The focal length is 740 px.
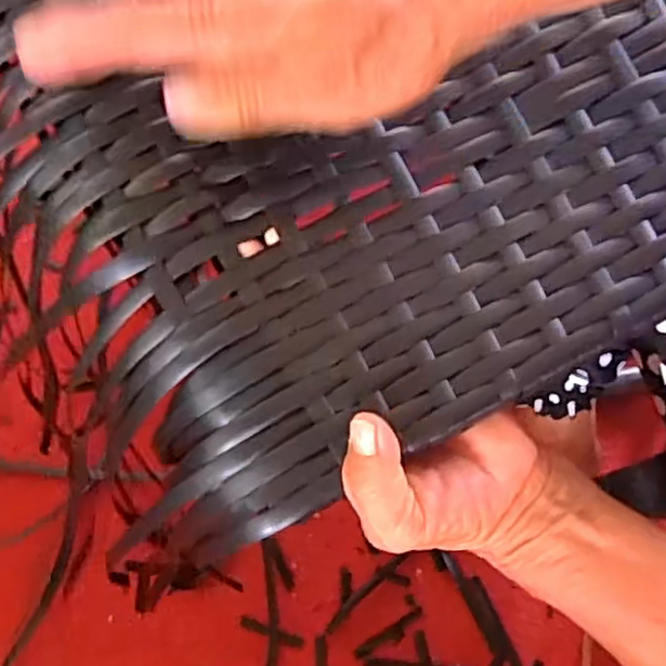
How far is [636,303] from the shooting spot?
31.0cm

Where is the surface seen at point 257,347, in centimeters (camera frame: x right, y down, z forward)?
(-2.9, 0.8, 29.6)

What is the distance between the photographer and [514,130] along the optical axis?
0.327m

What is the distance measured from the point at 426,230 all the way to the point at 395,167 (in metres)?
0.030

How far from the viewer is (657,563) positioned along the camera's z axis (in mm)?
300

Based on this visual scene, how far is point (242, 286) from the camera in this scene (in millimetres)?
302

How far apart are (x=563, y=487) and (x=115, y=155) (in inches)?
9.27

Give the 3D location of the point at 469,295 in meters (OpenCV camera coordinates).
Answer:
(0.057, -0.014, 0.308)

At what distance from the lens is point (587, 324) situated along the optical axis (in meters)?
0.307

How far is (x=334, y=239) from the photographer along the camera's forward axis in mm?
310

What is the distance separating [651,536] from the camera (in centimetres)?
30.9

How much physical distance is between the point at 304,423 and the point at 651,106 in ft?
0.666

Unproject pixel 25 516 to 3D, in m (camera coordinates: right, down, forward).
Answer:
(-0.278, 0.170, 0.667)

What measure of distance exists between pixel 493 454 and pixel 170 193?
6.77 inches

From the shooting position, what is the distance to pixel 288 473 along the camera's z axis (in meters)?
0.285

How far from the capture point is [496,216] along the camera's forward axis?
1.040ft
